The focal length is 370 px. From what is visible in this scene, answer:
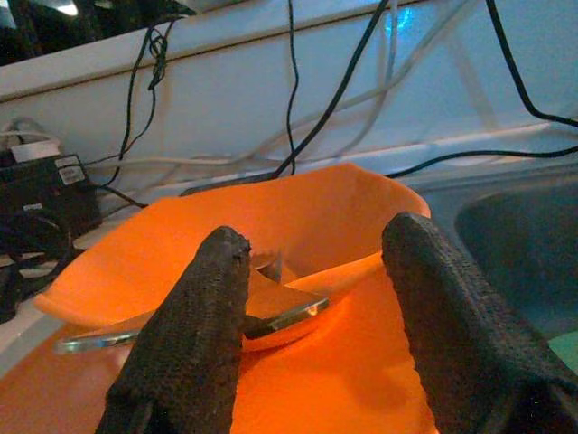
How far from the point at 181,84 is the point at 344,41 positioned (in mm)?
210

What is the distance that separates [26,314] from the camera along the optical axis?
11.72 inches

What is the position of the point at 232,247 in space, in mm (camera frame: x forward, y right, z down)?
(94, -15, 7)

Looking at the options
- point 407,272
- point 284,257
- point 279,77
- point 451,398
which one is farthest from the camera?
point 279,77

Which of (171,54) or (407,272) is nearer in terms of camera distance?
(407,272)

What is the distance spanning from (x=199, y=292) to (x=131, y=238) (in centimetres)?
19.3

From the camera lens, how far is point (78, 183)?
491 millimetres

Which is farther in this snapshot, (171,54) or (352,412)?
(171,54)

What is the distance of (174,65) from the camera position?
460 mm

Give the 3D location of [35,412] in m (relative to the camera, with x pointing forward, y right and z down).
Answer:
(0.172, -0.120, 0.090)

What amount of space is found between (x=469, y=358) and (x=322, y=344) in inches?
5.17

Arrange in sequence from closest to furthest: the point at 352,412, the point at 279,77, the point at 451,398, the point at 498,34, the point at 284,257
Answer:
the point at 451,398, the point at 352,412, the point at 284,257, the point at 498,34, the point at 279,77

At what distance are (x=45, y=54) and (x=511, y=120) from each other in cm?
62.6

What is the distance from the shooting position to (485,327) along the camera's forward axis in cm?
6.0

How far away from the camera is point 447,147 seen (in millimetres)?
447

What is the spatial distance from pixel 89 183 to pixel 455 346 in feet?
1.796

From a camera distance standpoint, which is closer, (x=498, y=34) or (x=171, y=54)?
(x=498, y=34)

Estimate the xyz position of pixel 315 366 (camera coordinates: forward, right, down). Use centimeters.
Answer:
(17.2, 1.1, 6.9)

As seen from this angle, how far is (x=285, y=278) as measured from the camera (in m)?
0.245

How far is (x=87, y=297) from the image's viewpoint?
178 millimetres

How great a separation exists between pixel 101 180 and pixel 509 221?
0.521m

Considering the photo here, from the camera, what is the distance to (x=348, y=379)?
0.160 m

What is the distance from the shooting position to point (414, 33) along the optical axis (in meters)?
0.402
